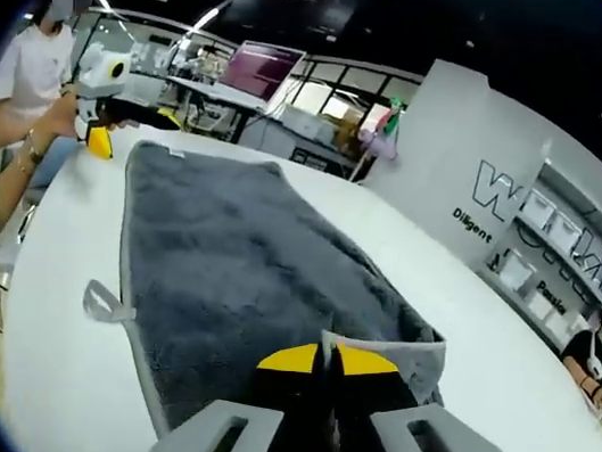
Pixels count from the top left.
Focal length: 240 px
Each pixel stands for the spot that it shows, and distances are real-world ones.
Let me check the distance from point (213,218) to point (503,311). Reply in plain English. The estimated distance from point (503,311) to point (213,218) is 86 cm.
Work out how far point (398,89) is from the camera's viewpoint. Reply in plain English. Point (398,89) is at a depth of 334 cm.
How distant is point (386,137) from point (446,97)? Reply in plain English. The distance separating point (446,97) and point (386,137) is roughly 100 cm.
How far back is point (386,137) relative to point (213,218), as seen by the camera? Reply in plain English. The additional distance from the camera to point (386,137), beyond point (213,218), is 210 cm.
